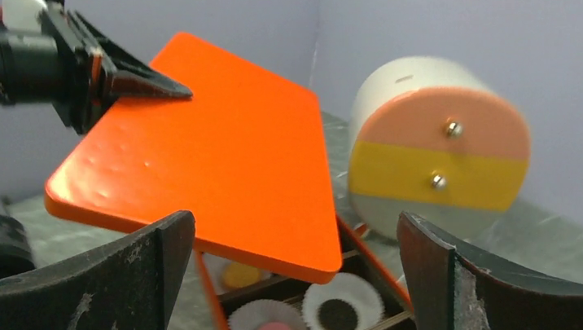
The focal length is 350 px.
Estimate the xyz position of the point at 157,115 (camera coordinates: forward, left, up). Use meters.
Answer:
(0.309, 0.114, 0.042)

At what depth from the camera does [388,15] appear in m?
0.761

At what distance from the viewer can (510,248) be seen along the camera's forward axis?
21.36 inches

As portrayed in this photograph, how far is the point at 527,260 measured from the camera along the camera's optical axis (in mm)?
523

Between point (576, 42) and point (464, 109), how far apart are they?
30.7 cm

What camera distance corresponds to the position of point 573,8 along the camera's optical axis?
52.8 centimetres

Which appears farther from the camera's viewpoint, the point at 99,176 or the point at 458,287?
the point at 99,176

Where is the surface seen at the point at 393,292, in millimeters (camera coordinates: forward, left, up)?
(405, -121, -150)

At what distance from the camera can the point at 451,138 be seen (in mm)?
425

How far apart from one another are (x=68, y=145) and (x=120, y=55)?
376 millimetres

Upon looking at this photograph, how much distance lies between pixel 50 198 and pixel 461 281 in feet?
0.734

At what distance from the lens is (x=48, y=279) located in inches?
3.18

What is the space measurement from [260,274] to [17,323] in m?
0.409

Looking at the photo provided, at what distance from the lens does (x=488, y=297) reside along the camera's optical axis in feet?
0.241

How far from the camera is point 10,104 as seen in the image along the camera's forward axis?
0.277 m

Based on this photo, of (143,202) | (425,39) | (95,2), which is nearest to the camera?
(143,202)

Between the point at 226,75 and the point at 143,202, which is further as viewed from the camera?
the point at 226,75

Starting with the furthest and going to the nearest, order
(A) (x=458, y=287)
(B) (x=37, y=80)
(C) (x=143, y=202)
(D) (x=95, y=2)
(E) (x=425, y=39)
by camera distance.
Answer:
(E) (x=425, y=39), (D) (x=95, y=2), (B) (x=37, y=80), (C) (x=143, y=202), (A) (x=458, y=287)

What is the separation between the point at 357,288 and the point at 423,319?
13.61 inches

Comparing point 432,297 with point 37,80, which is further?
point 37,80

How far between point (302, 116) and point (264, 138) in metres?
0.089

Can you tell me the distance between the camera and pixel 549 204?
0.635m

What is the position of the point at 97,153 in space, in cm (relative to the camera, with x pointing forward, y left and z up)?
(25.1, 13.4, 0.8)
